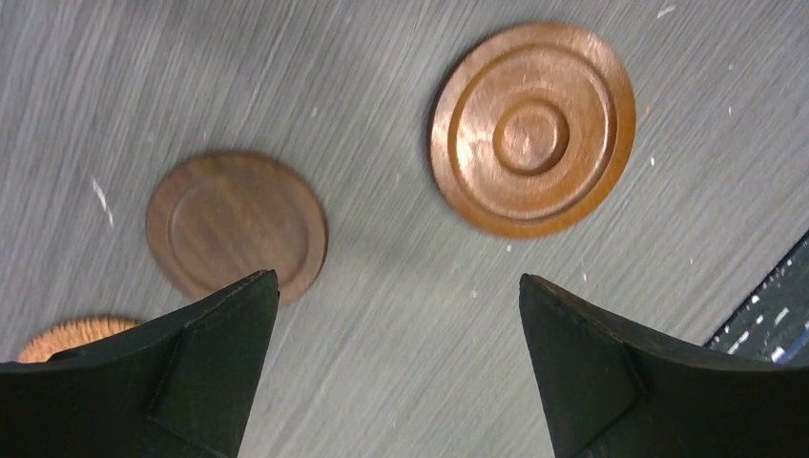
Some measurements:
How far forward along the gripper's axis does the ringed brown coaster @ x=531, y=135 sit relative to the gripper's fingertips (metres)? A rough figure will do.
Close to 0.09 m.
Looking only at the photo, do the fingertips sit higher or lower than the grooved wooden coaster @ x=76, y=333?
In the photo, the fingertips appear higher than the grooved wooden coaster @ x=76, y=333.
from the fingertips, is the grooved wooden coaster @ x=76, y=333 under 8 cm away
No.
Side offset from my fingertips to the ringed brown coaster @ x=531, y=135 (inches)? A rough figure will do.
3 in to the right, more or less.
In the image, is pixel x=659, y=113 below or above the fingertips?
Pixel x=659, y=113 appears above the fingertips in the image.
